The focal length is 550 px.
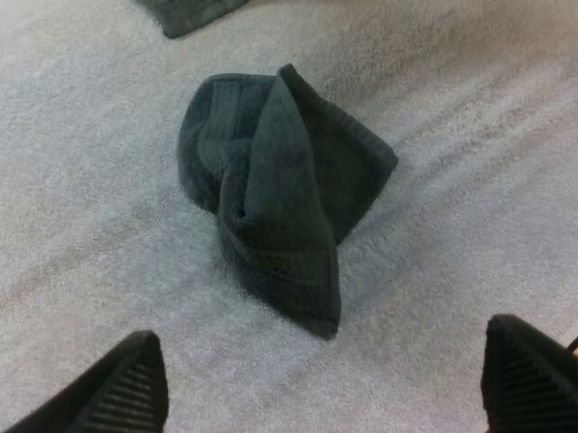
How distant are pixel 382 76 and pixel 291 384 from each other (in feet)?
1.017

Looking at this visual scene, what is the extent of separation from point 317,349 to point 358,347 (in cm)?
2.8

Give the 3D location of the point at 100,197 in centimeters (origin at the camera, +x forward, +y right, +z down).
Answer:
(45.8, -16.6, -2.4)

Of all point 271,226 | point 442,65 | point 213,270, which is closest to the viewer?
point 271,226

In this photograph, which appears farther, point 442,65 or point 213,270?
point 442,65

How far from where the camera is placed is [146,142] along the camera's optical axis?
490mm

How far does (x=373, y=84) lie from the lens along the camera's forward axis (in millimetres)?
526

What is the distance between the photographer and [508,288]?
407 millimetres

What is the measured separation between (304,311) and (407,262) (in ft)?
0.301

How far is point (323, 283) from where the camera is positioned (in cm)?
37.5

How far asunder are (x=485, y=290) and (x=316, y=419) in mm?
155

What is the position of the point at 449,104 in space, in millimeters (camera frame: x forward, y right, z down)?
(510, 137, -113)

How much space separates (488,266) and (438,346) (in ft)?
0.256

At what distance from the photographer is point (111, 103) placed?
0.518 m

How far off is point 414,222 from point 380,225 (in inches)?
1.06

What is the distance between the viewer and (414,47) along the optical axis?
0.553 meters

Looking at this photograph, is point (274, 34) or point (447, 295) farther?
point (274, 34)

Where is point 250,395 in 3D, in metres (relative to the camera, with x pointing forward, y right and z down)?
(0.367, -0.033, 0.113)

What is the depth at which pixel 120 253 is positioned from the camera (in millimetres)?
428

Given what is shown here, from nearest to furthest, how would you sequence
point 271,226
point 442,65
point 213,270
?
1. point 271,226
2. point 213,270
3. point 442,65

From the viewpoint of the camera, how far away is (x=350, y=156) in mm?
449

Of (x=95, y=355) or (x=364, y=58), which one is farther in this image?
(x=364, y=58)

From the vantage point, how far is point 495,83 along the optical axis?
20.60 inches
